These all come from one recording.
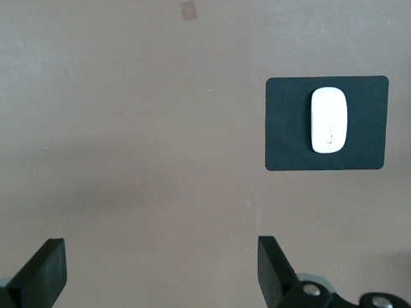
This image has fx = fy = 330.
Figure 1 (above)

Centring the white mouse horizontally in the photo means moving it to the left.
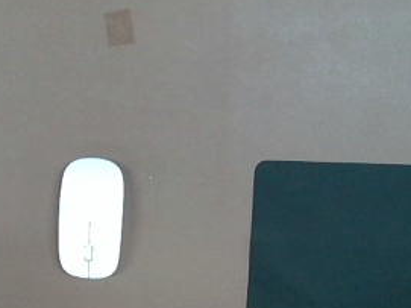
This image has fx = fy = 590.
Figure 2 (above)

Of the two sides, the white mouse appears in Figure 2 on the left.
